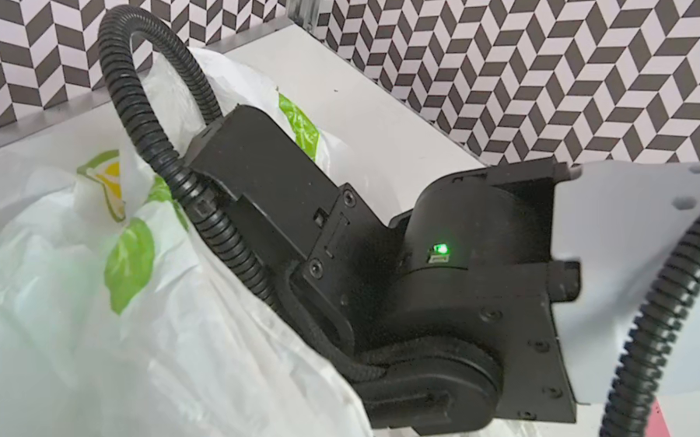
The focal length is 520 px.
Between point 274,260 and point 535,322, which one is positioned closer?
point 535,322

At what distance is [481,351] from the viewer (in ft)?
0.542

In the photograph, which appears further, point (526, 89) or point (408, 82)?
point (408, 82)

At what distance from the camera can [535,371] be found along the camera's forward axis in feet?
0.533

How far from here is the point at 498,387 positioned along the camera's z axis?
16.5 cm

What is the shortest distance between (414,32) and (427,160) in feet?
0.546

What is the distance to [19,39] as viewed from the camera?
1.392 feet

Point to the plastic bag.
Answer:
(120, 389)

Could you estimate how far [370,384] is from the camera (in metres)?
0.179

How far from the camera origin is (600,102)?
56.6cm

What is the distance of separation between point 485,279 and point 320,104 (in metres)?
0.450

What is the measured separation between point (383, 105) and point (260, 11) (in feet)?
0.647

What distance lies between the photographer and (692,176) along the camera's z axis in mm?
150

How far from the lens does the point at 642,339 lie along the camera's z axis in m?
0.125

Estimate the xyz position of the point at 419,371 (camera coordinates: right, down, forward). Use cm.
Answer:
(2.2, 4.6, 16.8)

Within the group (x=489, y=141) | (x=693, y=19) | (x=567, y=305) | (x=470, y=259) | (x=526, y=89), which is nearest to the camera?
(x=567, y=305)

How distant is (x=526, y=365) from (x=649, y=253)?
4.8cm

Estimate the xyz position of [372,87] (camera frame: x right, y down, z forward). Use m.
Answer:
(0.031, -0.148, 0.627)
